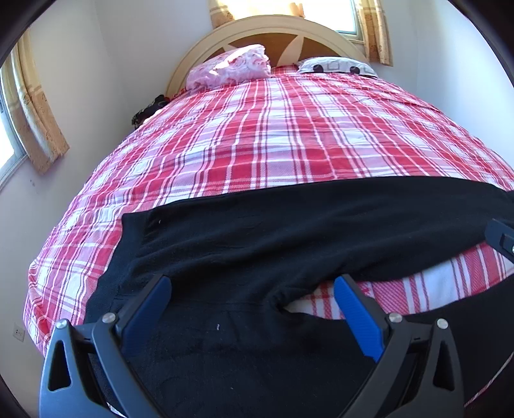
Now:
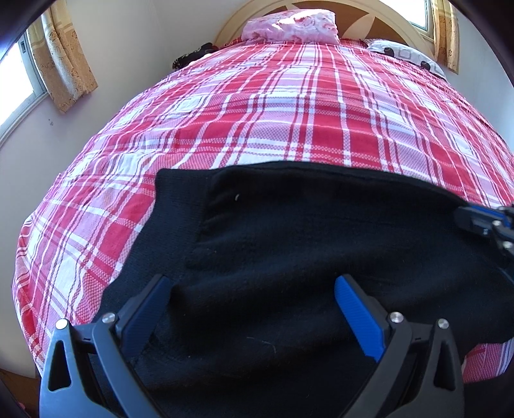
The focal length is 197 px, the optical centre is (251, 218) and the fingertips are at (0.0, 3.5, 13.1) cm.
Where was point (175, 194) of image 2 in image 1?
[131, 225]
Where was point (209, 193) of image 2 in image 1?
[146, 221]
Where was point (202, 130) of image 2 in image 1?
[147, 186]
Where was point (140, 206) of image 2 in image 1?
[116, 236]
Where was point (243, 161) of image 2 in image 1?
[168, 202]
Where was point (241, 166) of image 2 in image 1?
[165, 205]
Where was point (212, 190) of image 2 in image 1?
[147, 220]
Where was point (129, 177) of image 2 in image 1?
[108, 222]
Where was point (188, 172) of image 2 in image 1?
[137, 213]
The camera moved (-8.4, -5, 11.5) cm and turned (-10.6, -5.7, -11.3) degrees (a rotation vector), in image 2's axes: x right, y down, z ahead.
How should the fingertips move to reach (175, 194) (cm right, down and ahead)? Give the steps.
Same point in image 1: (131, 225)
Lens distortion: too large to triangulate
Depth by eye ≈ 14.1 cm
Right of the camera ≈ -5.8 cm
Down from the camera ≈ -1.9 cm
From the fingertips = (right, down, depth) − fingertips = (-5.8, -1.9, 14.1) − (0.0, 3.5, 13.1) = (-5.8, -5.4, 1.0) cm
Between the fingers? no
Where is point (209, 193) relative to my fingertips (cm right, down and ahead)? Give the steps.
Same point in image 1: (146, 221)
Lens distortion: too large to triangulate
Depth by eye ≈ 13.7 cm
Right of the camera = (x − centre x) × depth ÷ focal length = (209 − 251) × 13.7 ÷ 197 = -2.9 cm
Down from the camera = (y − centre y) × depth ÷ focal length = (193 − 218) × 13.7 ÷ 197 = -1.7 cm
From the fingertips = (right, down, depth) − fingertips = (-2.9, -1.7, 13.7) − (0.0, 3.5, 13.1) = (-2.9, -5.2, 0.6) cm
Between the fingers? no
